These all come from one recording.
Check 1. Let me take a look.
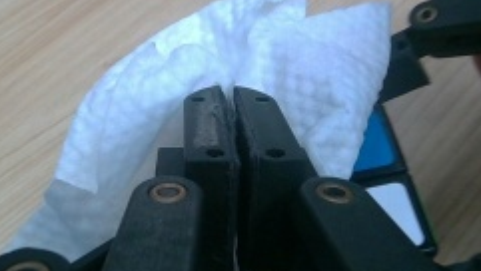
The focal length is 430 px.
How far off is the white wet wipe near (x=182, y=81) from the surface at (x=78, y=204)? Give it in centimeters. Approximately 5.1 cm.
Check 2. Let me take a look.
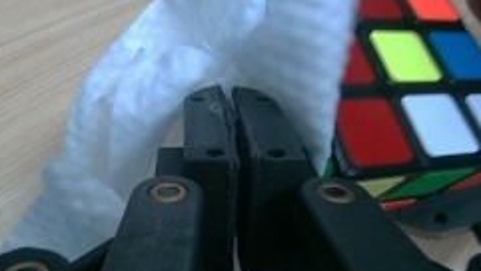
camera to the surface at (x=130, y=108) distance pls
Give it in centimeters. Approximately 10.7 cm.
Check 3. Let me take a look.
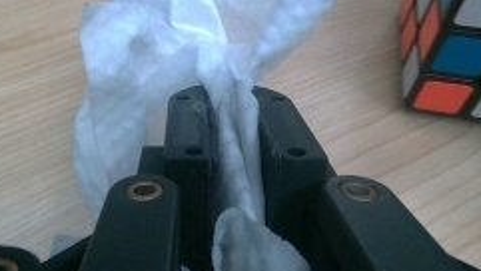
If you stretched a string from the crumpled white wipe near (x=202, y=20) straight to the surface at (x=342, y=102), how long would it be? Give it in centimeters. Approximately 7.5 cm.
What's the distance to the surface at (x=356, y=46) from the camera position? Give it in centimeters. Approximately 18.1 cm.
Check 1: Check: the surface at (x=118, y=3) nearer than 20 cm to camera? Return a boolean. False
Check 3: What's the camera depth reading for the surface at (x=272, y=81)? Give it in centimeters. Approximately 16.9 cm.
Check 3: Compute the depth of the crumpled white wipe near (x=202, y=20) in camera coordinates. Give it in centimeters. Approximately 11.1 cm.
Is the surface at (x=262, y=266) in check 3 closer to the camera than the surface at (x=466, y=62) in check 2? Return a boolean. True
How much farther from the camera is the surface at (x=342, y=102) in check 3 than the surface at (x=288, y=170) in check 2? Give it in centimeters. 9.6 cm.
